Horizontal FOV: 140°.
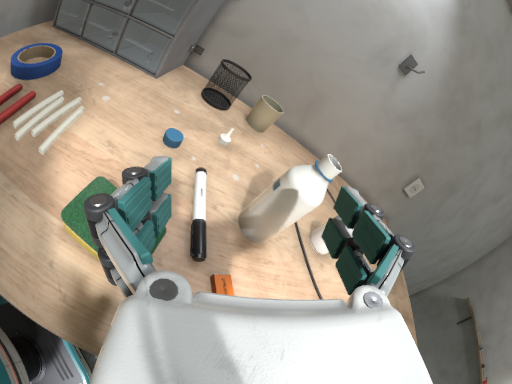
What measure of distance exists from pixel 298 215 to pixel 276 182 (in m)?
0.05

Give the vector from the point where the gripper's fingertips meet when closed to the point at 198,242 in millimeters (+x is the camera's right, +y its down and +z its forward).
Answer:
(-64, 50, 77)

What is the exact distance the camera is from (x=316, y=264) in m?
0.36

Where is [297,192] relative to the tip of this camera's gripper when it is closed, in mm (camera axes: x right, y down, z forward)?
(47, -6, 80)

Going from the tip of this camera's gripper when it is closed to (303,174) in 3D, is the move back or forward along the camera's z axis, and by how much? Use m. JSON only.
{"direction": "forward", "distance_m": 0.082}

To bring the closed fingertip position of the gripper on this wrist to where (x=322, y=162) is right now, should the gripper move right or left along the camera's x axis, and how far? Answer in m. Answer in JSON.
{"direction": "right", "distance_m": 0.075}

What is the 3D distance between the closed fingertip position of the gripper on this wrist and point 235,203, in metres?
0.18

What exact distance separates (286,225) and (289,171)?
0.07 meters

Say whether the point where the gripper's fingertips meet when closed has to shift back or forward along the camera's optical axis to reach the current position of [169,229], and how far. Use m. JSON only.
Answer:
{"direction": "forward", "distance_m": 0.081}

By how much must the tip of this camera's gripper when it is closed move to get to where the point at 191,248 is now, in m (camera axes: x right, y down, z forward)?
(-0.071, 0.056, 0.072)

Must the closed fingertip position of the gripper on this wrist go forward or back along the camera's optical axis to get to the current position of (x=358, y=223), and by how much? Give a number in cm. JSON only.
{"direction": "back", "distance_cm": 3.2}

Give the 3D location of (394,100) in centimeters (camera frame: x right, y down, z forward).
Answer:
(42.0, -27.8, 49.9)

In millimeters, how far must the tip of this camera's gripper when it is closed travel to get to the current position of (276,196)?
102

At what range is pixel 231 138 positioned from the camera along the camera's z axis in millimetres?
419

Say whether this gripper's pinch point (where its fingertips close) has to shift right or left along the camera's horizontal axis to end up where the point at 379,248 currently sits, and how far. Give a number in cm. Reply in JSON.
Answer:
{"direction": "right", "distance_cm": 6.6}

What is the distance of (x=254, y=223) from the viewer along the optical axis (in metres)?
0.28

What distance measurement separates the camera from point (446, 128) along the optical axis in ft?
1.68

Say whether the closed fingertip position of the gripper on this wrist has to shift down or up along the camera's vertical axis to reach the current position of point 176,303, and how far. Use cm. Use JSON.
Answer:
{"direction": "down", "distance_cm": 2.0}

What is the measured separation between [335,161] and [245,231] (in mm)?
152

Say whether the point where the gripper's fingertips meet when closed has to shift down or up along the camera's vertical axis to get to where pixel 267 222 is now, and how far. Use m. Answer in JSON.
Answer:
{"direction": "down", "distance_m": 0.032}
